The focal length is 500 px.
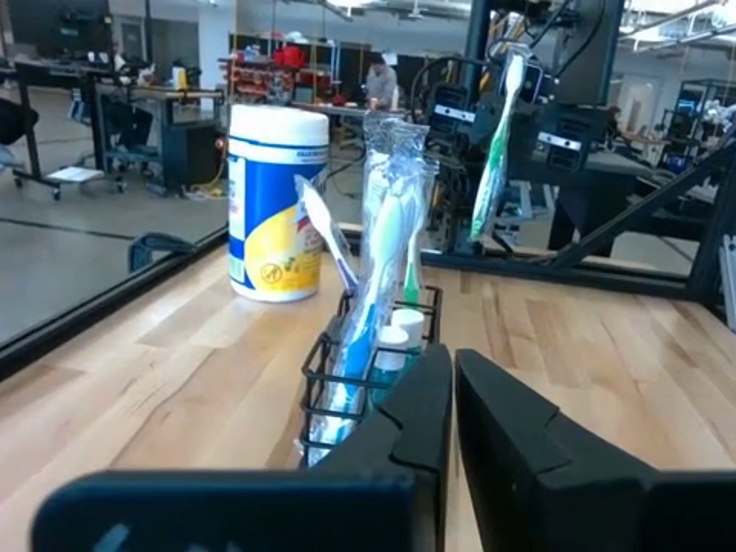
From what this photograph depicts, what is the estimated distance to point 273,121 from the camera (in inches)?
19.53

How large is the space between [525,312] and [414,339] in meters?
0.30

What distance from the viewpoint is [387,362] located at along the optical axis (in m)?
0.30

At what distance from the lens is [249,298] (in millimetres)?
549

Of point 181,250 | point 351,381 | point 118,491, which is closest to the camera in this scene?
point 118,491

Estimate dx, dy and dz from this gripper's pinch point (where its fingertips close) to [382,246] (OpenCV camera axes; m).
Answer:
(-0.011, -0.035, 0.138)

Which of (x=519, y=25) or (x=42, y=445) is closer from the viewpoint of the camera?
(x=42, y=445)

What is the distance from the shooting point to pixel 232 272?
0.56m

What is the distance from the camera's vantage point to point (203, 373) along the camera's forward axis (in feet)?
1.36

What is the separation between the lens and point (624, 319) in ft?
1.90

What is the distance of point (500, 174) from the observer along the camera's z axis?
52.5cm

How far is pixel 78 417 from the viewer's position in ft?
1.18

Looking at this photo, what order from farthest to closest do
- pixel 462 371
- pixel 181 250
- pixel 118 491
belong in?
pixel 181 250 → pixel 462 371 → pixel 118 491

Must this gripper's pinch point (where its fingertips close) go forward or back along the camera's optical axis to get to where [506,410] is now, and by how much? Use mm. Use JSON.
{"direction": "back", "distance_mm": 34}

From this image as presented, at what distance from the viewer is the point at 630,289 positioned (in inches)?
26.15

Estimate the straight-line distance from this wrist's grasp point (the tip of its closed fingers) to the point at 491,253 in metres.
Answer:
0.62

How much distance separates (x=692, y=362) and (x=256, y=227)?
479mm

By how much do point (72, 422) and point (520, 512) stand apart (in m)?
0.37

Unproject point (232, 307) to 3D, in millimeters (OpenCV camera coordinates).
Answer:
(-139, 33, 525)

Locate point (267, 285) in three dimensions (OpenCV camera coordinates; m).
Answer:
(-0.106, 0.011, 0.541)

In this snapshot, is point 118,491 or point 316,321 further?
point 316,321

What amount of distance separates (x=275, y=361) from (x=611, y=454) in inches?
15.78

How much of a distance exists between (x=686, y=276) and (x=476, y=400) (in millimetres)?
743

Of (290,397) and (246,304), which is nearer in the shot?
(290,397)

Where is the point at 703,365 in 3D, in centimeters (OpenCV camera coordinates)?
(35.1, 9.4, 49.0)

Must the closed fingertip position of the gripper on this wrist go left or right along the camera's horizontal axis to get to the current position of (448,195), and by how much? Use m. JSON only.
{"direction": "right", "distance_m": 0.096}

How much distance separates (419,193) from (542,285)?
45.6 centimetres
